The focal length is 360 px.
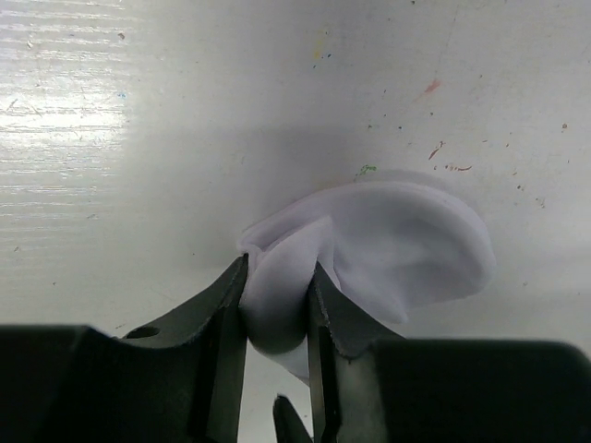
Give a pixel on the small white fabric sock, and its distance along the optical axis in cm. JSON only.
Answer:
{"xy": [397, 245], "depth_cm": 17.1}

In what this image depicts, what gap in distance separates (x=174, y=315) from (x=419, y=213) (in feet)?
0.382

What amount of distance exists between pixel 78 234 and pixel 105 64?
65mm

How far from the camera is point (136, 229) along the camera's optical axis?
0.461 feet

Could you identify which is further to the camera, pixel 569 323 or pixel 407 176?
pixel 569 323

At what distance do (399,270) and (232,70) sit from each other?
4.74 inches

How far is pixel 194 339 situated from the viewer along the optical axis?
2.62 inches

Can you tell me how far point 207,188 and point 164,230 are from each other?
2.5 centimetres

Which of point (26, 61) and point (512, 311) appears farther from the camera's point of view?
point (512, 311)

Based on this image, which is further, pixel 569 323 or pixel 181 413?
pixel 569 323

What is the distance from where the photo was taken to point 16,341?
33 mm

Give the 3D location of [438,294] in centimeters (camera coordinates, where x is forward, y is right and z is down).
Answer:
(19.3, 7.7, 3.8)

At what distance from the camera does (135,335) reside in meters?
0.071

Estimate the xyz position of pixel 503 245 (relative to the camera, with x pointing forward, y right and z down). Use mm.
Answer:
(194, 113, 12)

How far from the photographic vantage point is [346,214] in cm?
15.5

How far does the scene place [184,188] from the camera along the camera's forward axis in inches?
5.34

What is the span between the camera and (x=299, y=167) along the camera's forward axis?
5.57 inches

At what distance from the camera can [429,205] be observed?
16.0cm
